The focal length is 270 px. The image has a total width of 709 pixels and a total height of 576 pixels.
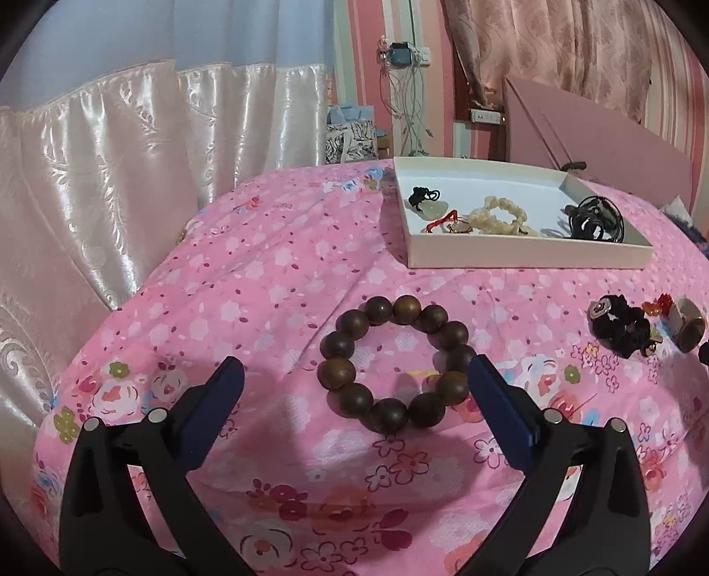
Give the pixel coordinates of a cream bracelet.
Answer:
(499,215)

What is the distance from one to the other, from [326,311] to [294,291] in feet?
0.117

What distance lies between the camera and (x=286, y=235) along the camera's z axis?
26.9 centimetres

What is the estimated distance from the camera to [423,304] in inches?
7.69

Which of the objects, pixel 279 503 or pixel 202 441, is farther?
pixel 279 503

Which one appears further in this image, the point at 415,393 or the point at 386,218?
the point at 386,218

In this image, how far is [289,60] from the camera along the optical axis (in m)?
0.491

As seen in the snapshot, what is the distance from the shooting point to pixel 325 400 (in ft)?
0.465

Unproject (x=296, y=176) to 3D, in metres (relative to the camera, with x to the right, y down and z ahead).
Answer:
(-0.099, -0.185, 0.441)

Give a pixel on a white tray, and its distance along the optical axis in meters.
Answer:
(523, 255), 0.208 meters

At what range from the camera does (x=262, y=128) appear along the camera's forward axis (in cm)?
51.5

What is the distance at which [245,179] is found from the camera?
538 mm

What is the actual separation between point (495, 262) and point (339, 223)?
0.158 m

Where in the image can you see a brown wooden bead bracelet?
(395, 366)

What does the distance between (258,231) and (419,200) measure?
188 mm

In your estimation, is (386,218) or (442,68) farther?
(442,68)

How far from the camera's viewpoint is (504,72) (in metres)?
0.829

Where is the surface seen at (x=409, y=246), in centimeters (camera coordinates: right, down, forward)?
(4.5, -3.0, 21.6)

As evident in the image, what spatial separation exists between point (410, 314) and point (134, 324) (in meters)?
0.229

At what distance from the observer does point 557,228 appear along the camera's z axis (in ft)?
0.882
